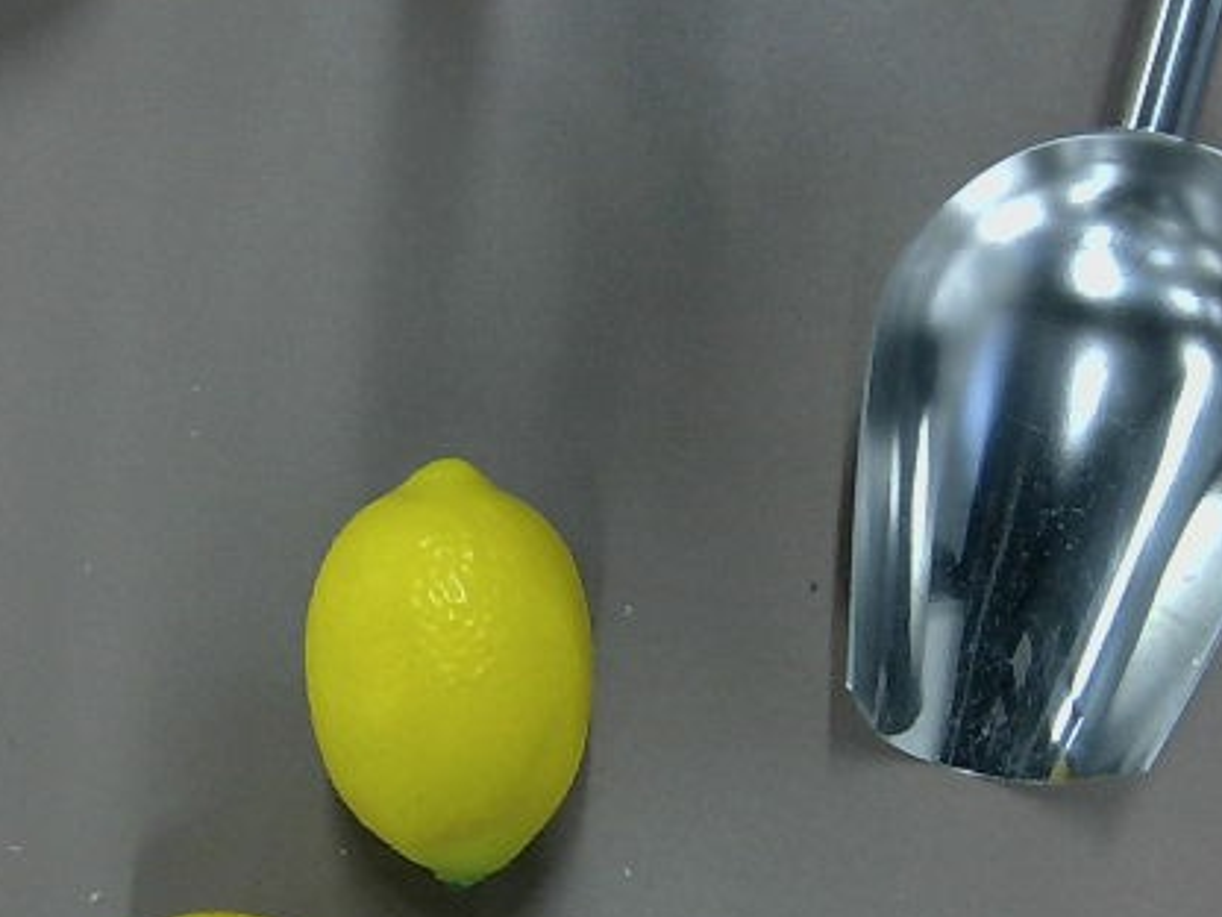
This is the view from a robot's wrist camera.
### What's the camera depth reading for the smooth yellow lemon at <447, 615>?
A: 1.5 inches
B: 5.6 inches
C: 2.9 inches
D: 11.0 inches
D

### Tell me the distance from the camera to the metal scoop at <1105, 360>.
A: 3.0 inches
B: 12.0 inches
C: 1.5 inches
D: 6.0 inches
B

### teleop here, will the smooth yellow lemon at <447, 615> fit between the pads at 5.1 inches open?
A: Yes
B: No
A

